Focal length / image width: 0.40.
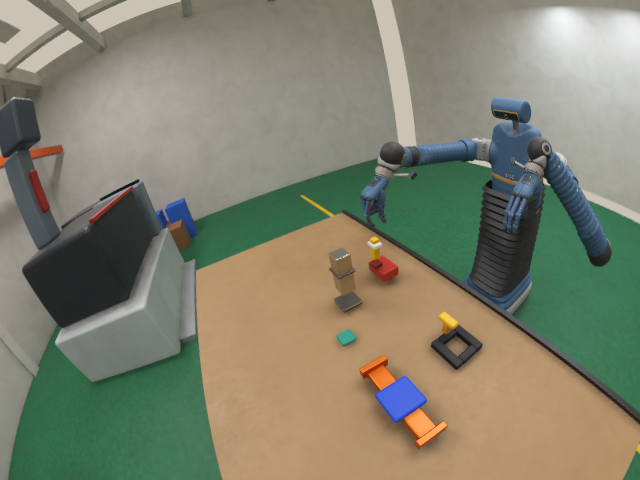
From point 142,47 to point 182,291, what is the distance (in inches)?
167.36

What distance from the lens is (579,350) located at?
932mm

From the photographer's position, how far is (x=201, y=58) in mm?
3366

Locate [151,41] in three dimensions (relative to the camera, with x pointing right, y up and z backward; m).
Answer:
(-2.945, 3.469, -2.810)

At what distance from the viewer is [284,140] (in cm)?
464.4

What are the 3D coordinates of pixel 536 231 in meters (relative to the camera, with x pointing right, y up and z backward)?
(1.321, 0.052, -1.169)

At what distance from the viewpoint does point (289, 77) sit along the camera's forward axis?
4161mm

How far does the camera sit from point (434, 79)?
459.6 cm

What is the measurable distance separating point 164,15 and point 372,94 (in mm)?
4607

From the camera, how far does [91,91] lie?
2661mm

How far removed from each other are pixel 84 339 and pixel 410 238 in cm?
314.4

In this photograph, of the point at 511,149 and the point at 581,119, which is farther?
the point at 581,119

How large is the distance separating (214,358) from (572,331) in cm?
213.5

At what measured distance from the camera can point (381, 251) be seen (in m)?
1.083

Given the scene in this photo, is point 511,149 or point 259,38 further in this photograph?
point 259,38

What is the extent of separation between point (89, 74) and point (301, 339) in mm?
5445

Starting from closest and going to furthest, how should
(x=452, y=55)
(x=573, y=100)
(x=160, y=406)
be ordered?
1. (x=160, y=406)
2. (x=573, y=100)
3. (x=452, y=55)

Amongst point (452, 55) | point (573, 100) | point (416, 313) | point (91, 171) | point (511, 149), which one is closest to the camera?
point (416, 313)

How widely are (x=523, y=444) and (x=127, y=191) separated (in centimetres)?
310.1

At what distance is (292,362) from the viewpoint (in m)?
0.686

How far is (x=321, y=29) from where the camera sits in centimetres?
393.5

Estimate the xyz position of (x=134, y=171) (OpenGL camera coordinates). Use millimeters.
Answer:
(-3332, 1230, -3642)

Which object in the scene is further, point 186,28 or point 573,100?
point 186,28
